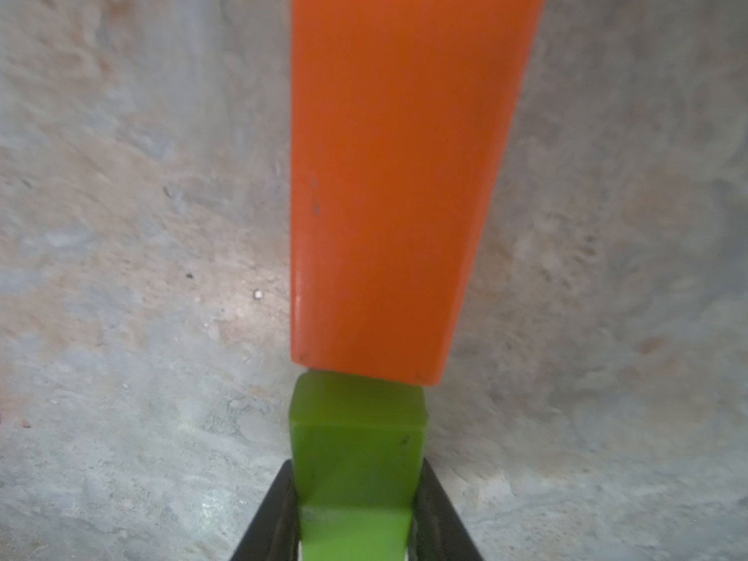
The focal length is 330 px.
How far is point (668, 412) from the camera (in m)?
0.080
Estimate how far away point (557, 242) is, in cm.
6.6
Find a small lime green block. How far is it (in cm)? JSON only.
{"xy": [355, 473], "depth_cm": 7.5}
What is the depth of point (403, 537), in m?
0.084
